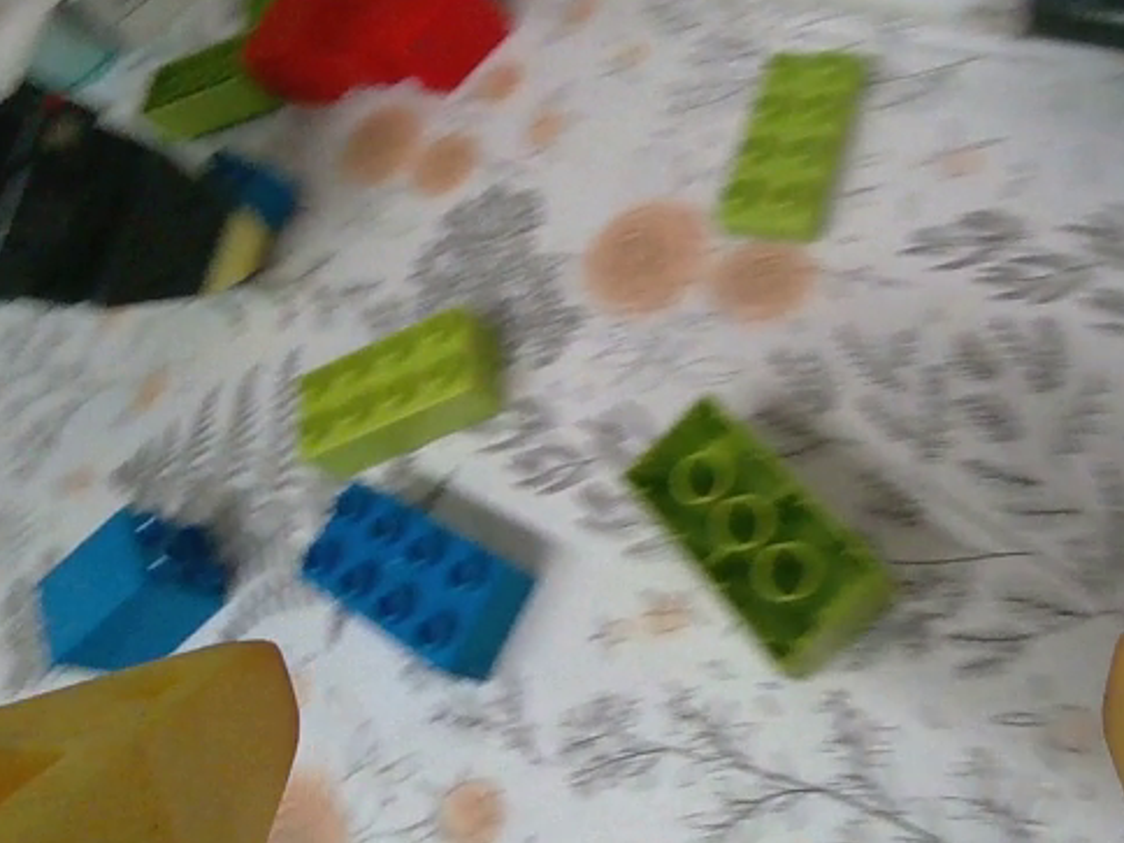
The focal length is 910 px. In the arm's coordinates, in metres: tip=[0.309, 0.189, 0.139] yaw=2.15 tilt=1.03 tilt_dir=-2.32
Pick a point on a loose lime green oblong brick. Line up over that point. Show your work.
Loose lime green oblong brick: pixel (753, 532)
Going straight down, the gripper lands at: (915, 781)
Error right in the picture ~ -0.028 m
Error up in the picture ~ 0.054 m
Picture right, in the arm's axes = (cos(yaw), sin(yaw)) = (cos(2.15), sin(2.15)) = (-0.547, 0.837)
Picture up, in the arm's axes = (-sin(yaw), cos(yaw)) = (-0.837, -0.547)
Move = error right * picture right + error up * picture up = -0.028 * (-0.547, 0.837) + 0.054 * (-0.837, -0.547) = (-0.030, -0.053) m
Target = tip + move = (0.309, 0.189) + (-0.030, -0.053) = (0.279, 0.136) m
Distance to move = sqrt((-0.030)**2 + (-0.053)**2) = 0.061 m
Already lined up (within 0.02 m)? 0.061 >= 0.02, so no
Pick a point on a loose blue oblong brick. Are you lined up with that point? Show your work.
Loose blue oblong brick: pixel (416, 577)
Going straight down, the gripper lands at: (915, 781)
Error right in the picture ~ -0.122 m
Error up in the picture ~ 0.055 m
Picture right, in the arm's axes = (cos(yaw), sin(yaw)) = (cos(2.15), sin(2.15)) = (-0.547, 0.837)
Picture up, in the arm's axes = (-sin(yaw), cos(yaw)) = (-0.837, -0.547)
Move = error right * picture right + error up * picture up = -0.122 * (-0.547, 0.837) + 0.055 * (-0.837, -0.547) = (0.021, -0.132) m
Target = tip + move = (0.309, 0.189) + (0.021, -0.132) = (0.330, 0.057) m
Distance to move = sqrt(0.021**2 + (-0.132)**2) = 0.134 m
Lined up (within 0.02 m)? 0.134 >= 0.02, so no
